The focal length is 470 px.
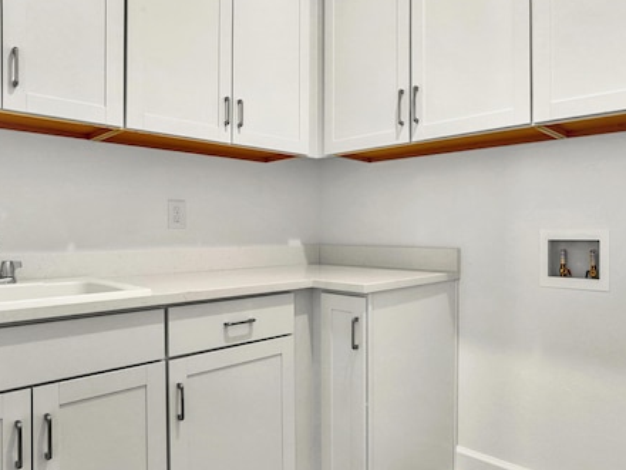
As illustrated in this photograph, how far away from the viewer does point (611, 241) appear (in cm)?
160

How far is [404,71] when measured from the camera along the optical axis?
184cm

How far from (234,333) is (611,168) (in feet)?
4.70

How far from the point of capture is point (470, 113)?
5.43 feet

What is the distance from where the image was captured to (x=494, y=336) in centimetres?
192

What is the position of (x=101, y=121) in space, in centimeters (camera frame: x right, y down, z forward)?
(-67, -36, 159)

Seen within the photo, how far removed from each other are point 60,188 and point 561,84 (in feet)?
5.81

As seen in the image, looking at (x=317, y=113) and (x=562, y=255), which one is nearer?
(x=562, y=255)

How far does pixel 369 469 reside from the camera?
65.3 inches

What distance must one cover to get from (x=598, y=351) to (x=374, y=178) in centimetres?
124

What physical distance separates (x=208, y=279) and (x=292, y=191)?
85cm

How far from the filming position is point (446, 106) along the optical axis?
1726 mm

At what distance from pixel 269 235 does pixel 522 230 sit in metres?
1.22

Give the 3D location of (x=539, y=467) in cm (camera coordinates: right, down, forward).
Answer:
(90, 92, 179)

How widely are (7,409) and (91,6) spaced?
1188 millimetres

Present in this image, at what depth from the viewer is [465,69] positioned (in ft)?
5.45

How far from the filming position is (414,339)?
1824mm

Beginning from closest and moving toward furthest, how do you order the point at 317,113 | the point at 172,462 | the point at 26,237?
the point at 172,462 → the point at 26,237 → the point at 317,113

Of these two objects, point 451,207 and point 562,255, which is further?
point 451,207

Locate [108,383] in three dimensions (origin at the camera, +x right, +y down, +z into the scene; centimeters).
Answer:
(-55, 41, 136)

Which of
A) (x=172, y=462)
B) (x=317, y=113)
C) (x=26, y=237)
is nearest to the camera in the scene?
(x=172, y=462)

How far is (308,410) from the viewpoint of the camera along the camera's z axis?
1.84 metres

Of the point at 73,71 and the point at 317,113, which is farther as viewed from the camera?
the point at 317,113
